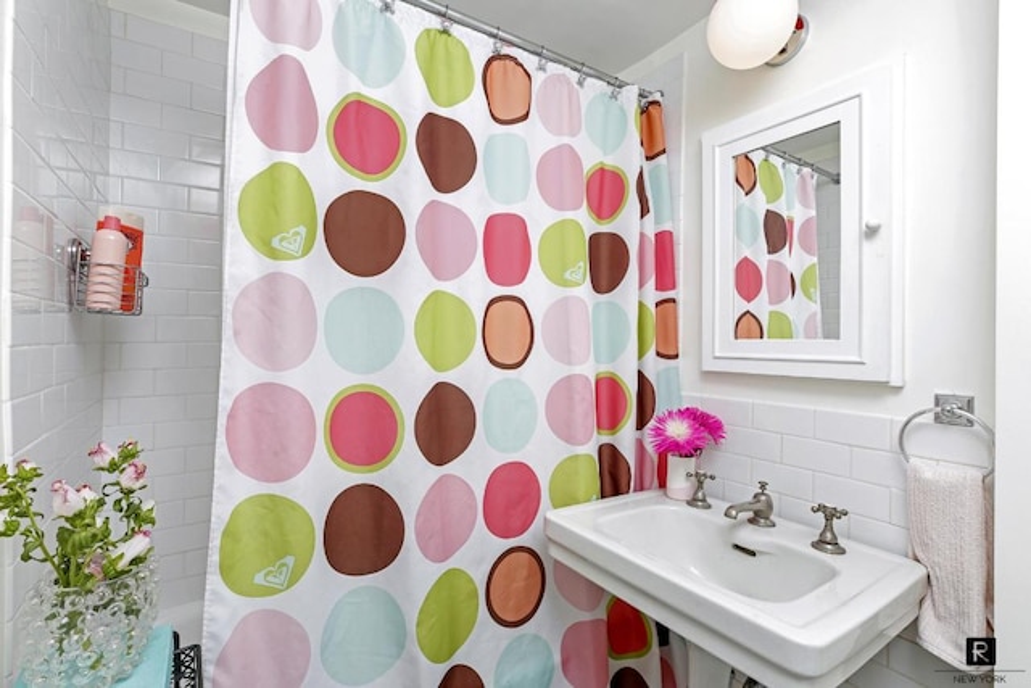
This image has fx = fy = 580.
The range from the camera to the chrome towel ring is 1.001 m.
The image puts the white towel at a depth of 0.972 m.
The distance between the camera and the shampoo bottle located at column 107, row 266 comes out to 1.092 m.
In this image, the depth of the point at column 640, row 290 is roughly 1.517 m.
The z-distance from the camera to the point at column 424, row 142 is 1.195 m.
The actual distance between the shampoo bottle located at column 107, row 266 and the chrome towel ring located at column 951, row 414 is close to 1.547 m.
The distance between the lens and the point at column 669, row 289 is 1.519 m.
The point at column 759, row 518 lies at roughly 1.204 m from the camera.
